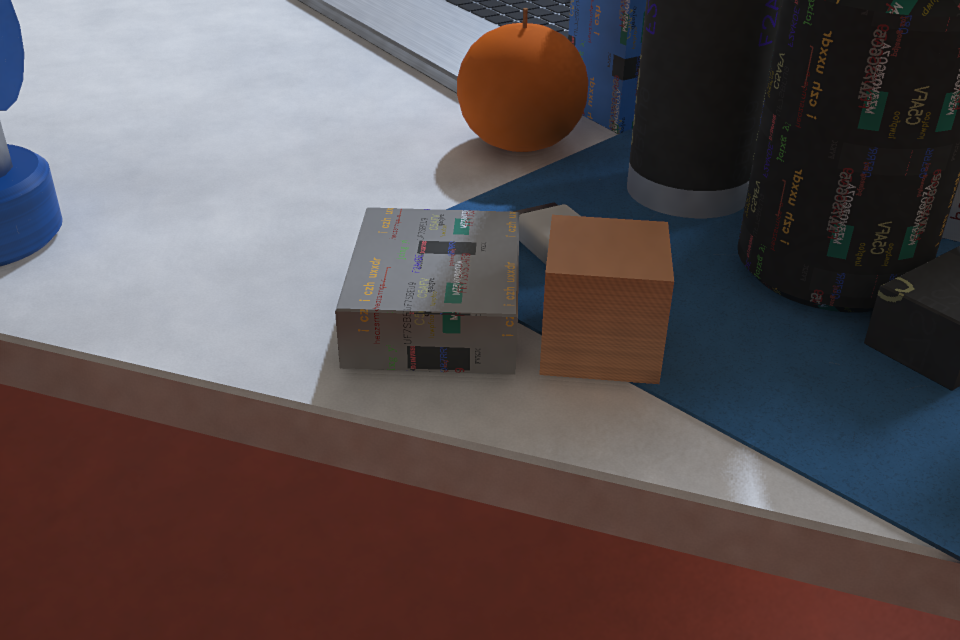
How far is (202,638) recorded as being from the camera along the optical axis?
40.60 inches

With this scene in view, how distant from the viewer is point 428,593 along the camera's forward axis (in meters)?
1.086

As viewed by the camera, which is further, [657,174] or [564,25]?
[564,25]

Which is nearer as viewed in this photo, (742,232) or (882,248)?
(882,248)

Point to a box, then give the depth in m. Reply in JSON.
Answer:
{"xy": [431, 292], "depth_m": 0.369}

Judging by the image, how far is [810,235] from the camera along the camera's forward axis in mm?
395

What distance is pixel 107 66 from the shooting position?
666 millimetres

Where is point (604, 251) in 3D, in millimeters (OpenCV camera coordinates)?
(47, -26, 361)

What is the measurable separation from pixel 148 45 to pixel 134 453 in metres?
0.716

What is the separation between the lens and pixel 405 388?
14.46 inches

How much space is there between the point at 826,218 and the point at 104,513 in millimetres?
1034

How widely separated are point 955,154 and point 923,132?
0.075 feet

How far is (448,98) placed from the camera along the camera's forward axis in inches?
24.56

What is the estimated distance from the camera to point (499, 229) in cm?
41.2

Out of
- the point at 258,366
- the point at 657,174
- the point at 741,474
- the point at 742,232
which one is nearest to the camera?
the point at 741,474

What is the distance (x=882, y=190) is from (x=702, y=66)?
0.109 metres

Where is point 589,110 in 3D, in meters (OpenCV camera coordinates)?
(0.067, -0.129, 0.593)

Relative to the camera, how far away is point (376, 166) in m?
0.535
